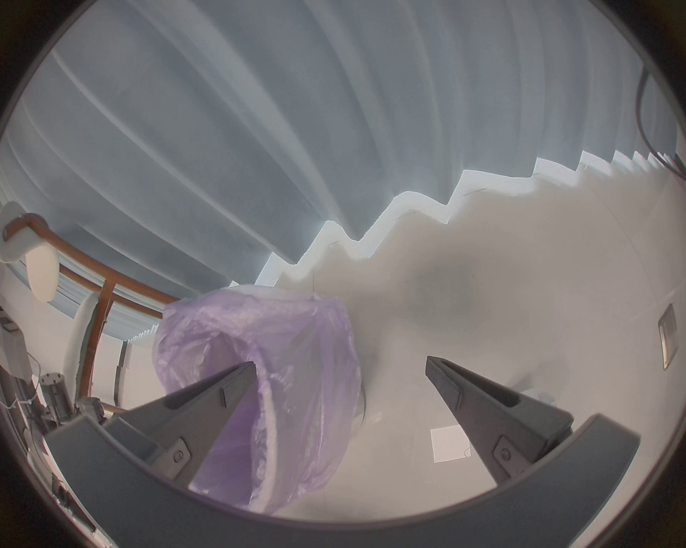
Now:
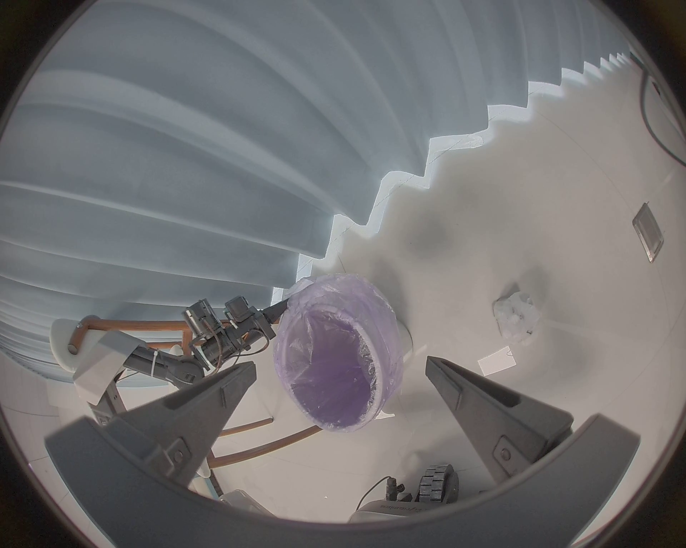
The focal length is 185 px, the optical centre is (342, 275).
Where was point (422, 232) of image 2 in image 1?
[424, 273]
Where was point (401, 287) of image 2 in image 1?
[375, 335]
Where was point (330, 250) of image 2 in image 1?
[306, 260]
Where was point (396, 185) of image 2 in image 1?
[410, 209]
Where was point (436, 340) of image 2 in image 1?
[398, 422]
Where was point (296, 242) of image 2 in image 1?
[269, 233]
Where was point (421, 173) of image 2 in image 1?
[444, 203]
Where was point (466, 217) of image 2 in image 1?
[485, 271]
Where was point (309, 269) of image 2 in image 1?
[277, 274]
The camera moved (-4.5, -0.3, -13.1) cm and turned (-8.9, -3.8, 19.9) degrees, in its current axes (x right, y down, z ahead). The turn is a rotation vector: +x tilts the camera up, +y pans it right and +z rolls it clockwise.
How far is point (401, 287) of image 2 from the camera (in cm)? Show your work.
Match in image 1: (375, 335)
Lens distortion: small
Corrected for the turn = (375, 335) rotated by (8.9, 3.8, -19.9) degrees = (400, 289)
Parallax in y = 289 - 287 = 2 px, too small to triangulate
Estimated depth ≈ 48.2 cm
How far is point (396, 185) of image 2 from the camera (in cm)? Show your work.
Match in image 1: (410, 209)
Lens distortion: too large to triangulate
Estimated depth ≈ 52.4 cm
